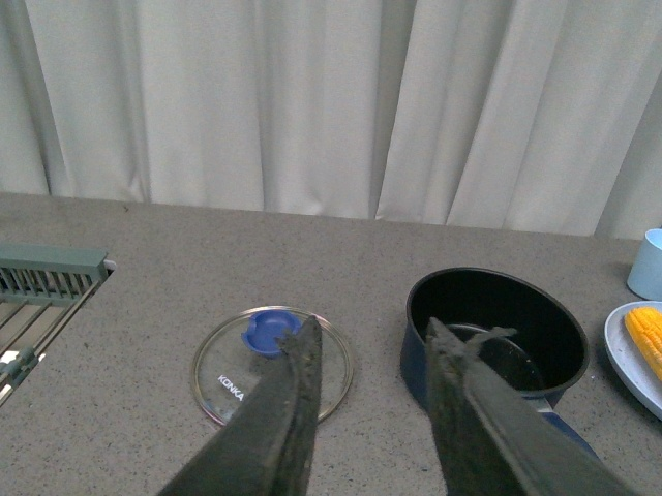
What's the range from the camera to the point at (42, 86)?
[a] 65.1 centimetres
[b] 180.5 centimetres
[c] 108.4 centimetres
[d] 300.6 centimetres
Answer:
a
Range to the point at (329, 222)?
[a] 136.8 centimetres
[b] 37.2 centimetres
[c] 71.4 centimetres
Answer:
c
Which sits further from the lens, the point at (26, 397) or the point at (65, 247)?
[a] the point at (65, 247)
[b] the point at (26, 397)
Answer:
a
